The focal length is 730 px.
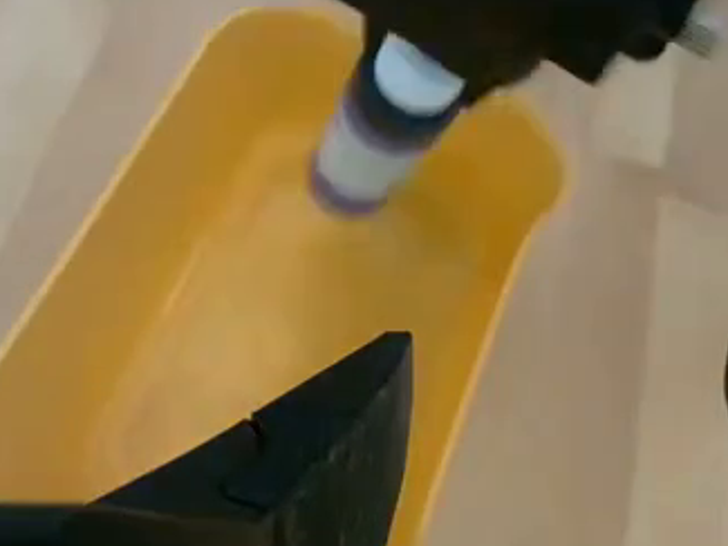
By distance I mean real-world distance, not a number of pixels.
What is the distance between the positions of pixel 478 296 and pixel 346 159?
0.106m

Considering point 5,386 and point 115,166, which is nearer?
point 5,386

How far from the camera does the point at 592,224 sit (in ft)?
1.153

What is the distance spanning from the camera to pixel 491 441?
1.025 feet

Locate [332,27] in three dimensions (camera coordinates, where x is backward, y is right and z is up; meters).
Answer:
(-0.277, -0.011, 0.093)

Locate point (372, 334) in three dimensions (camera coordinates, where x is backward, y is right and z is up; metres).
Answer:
(-0.320, 0.005, -0.026)

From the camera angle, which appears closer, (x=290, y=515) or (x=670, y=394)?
(x=290, y=515)

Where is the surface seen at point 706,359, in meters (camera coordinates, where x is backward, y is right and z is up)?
(-0.335, 0.167, -0.043)

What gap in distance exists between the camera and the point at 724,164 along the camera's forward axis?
1.225ft

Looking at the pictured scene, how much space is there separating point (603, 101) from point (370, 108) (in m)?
0.210

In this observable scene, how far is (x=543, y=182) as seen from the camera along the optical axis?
0.281m

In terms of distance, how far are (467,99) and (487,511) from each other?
0.588 feet

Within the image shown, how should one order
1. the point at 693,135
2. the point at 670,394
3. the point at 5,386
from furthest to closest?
the point at 693,135, the point at 670,394, the point at 5,386

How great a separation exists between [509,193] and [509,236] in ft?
0.061

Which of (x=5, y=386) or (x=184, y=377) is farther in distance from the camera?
(x=184, y=377)

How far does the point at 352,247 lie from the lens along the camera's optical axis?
1.087 ft

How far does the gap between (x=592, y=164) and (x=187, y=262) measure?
20.3 cm

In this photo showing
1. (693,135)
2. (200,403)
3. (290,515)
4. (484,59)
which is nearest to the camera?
(290,515)

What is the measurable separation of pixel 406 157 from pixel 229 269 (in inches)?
4.73

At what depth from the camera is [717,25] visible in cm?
40.5

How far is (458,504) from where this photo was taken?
303mm

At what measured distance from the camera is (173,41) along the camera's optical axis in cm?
35.7

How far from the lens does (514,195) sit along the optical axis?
303mm
